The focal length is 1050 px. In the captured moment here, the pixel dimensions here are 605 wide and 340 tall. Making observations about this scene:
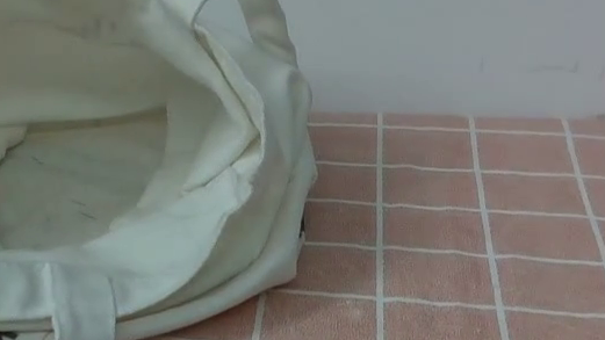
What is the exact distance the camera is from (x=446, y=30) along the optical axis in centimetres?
56.2

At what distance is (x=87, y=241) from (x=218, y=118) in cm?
8.2

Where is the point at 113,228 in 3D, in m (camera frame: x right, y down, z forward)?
(-0.080, 0.024, 0.442)

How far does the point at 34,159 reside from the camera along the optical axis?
1.632ft

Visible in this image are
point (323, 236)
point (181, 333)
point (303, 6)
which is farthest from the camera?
point (303, 6)

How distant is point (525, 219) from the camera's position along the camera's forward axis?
1.613ft

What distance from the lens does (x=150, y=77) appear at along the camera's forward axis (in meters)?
0.498

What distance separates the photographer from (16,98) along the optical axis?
491 mm

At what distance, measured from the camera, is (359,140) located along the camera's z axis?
21.95 inches

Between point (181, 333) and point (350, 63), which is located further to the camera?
point (350, 63)

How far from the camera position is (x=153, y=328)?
386 millimetres

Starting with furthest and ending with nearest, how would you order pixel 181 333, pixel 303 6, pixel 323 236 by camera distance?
1. pixel 303 6
2. pixel 323 236
3. pixel 181 333

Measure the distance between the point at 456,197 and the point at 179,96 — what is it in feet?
0.457

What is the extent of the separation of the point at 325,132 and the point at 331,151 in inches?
0.85

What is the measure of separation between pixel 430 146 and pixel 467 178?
35 millimetres

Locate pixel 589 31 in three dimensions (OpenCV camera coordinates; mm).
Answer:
(143, -68, 562)

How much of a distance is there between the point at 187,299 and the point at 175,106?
14.3cm

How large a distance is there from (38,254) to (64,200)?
2.74 inches

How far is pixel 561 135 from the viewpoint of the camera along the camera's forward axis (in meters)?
0.569

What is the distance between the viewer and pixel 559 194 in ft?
1.690

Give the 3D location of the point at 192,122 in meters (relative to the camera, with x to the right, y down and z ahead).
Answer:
(-0.052, -0.023, 0.498)

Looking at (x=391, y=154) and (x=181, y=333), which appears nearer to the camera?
(x=181, y=333)
